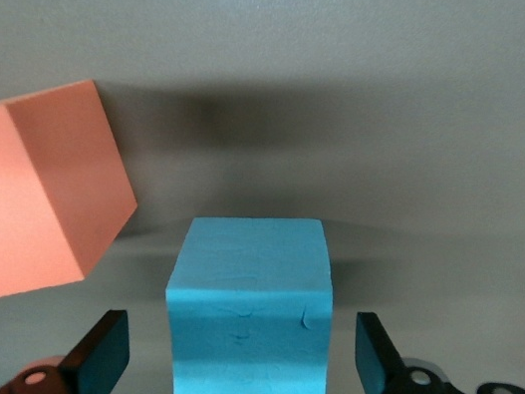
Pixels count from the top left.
Input: How much lateral travel brings the tool tip in line with the orange cube seen at (26, 191)?
A. right: 6.5 centimetres
B. left: 6.5 centimetres
Output: B
